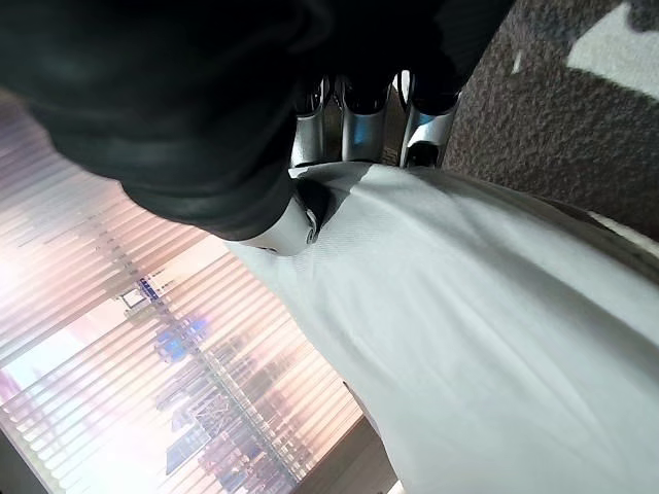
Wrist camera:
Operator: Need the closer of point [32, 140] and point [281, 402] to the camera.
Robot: Point [32, 140].
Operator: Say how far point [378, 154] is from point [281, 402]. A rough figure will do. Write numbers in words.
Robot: One thousand one hundred forty-four millimetres.
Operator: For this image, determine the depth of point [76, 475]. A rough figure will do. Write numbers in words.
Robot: Nine hundred twenty-six millimetres.
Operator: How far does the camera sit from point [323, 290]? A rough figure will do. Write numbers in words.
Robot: One hundred seventeen millimetres.
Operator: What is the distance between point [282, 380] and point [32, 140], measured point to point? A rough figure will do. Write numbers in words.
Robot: One thousand fifteen millimetres.
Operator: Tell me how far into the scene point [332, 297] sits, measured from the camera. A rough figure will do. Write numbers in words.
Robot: One hundred seventeen millimetres.
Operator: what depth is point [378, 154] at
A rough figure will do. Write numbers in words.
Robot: One hundred forty-eight millimetres.
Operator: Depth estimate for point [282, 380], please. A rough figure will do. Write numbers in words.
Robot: One thousand one hundred sixty-three millimetres.
